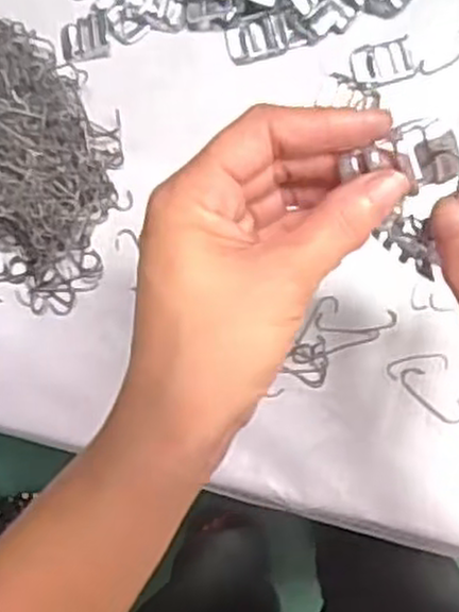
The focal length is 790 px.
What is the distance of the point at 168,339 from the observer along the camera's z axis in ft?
0.80

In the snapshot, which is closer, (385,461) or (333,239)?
(333,239)

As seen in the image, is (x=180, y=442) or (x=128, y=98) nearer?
(x=180, y=442)

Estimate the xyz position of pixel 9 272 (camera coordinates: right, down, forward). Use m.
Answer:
(-0.143, -0.021, 0.511)

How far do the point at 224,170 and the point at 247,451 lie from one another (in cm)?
26.4

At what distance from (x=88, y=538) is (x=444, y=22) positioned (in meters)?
0.41

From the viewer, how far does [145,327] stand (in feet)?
0.82

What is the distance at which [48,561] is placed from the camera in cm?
24.5

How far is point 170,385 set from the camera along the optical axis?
0.790 ft

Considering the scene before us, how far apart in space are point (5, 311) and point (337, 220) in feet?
1.02

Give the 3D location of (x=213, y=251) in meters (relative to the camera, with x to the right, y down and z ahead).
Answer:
(-0.005, -0.017, 0.247)

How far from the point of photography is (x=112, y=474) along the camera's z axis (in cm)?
24.1

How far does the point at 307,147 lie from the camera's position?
0.26 metres

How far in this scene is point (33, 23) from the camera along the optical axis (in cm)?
52.8

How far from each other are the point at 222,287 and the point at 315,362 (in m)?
0.26

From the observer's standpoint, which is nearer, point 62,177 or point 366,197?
point 366,197

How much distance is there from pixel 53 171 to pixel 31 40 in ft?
0.32

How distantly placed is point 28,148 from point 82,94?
0.199ft

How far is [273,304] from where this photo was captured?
0.24 meters

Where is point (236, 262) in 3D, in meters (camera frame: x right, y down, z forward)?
(0.002, -0.013, 0.245)

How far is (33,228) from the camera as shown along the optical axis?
1.600 feet
